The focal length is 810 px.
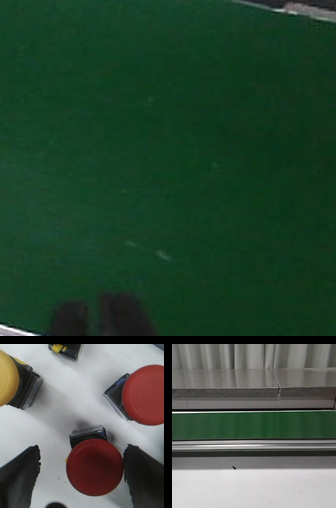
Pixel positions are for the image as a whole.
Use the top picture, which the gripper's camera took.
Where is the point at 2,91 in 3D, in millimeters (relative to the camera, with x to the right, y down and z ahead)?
(-62, -29, 299)

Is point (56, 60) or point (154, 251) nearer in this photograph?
point (154, 251)

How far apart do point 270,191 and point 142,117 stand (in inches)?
2.10

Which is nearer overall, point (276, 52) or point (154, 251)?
point (154, 251)

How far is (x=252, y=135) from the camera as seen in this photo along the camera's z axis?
300 mm

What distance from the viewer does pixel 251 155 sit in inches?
11.68

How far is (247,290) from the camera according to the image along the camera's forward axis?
0.277 meters

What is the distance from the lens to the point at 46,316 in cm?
26.7

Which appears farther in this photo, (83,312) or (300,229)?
(300,229)

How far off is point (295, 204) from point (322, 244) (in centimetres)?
1.6

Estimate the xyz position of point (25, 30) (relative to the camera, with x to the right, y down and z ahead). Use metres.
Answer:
(-0.055, -0.053, 0.310)

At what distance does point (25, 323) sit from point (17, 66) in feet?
0.321

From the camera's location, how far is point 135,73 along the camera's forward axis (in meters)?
0.306

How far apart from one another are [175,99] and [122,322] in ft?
0.670

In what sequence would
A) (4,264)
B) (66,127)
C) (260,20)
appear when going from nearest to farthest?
(4,264), (66,127), (260,20)

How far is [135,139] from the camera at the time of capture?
11.63 inches

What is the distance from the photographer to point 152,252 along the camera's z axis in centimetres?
27.9

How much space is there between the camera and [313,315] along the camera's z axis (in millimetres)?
275

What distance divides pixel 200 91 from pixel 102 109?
0.122 ft

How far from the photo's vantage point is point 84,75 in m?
0.304

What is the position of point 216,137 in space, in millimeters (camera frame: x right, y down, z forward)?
(18, -11, 298)

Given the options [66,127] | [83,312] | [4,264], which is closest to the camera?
[83,312]

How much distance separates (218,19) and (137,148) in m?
0.064
